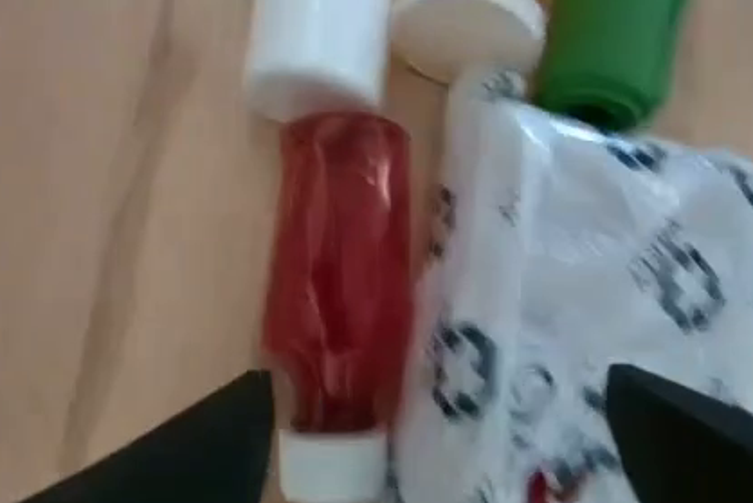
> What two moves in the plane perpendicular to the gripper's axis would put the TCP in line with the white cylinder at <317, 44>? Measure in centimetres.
left by 2.7 centimetres / up by 6.2 centimetres
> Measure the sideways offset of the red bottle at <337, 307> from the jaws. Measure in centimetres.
left by 2.2 centimetres
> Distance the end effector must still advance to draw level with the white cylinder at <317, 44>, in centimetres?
6.9 centimetres
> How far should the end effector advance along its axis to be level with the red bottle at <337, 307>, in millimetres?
49 millimetres
